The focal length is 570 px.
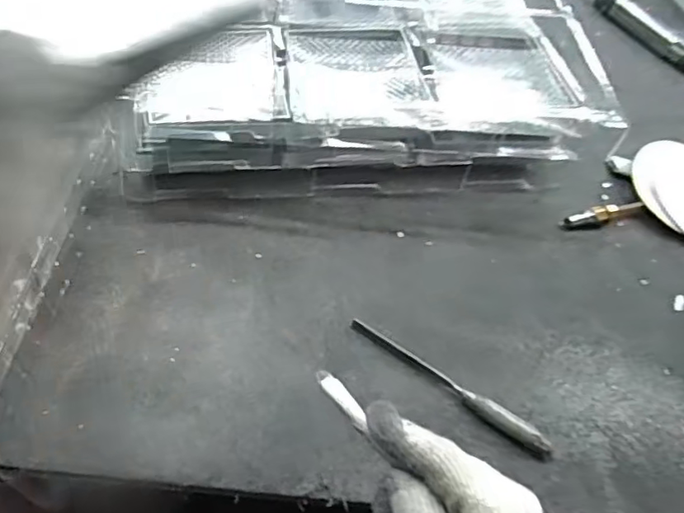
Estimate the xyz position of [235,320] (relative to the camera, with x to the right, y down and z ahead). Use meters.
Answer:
(-0.095, 0.057, 0.502)

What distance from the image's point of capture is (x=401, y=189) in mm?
641

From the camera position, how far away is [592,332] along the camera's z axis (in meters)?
0.594

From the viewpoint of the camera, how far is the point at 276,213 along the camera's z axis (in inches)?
23.04

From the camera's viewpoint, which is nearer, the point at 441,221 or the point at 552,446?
the point at 552,446

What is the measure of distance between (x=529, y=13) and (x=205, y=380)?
22.41 inches

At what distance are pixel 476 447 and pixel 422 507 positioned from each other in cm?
16.2

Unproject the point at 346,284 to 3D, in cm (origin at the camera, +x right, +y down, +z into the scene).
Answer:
(0.2, 2.6, 55.4)

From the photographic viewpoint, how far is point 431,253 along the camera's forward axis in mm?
601

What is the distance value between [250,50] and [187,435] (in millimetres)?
386

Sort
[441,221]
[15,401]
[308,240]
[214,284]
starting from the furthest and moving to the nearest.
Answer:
1. [441,221]
2. [308,240]
3. [214,284]
4. [15,401]

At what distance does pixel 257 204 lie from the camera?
23.04 inches

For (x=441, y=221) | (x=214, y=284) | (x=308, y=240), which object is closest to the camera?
(x=214, y=284)

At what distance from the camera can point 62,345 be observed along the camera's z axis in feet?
1.491

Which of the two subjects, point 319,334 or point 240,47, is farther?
point 240,47

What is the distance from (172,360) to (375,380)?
0.173 meters

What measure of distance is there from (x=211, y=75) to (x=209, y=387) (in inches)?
12.35

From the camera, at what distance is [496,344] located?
56.9 centimetres

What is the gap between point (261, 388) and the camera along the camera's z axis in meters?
0.478

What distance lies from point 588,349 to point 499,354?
0.088 meters

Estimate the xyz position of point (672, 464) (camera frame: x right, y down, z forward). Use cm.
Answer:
(26.3, 17.0, 54.2)

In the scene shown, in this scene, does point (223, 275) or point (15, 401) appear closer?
point (15, 401)

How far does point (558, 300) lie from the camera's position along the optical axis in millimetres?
618
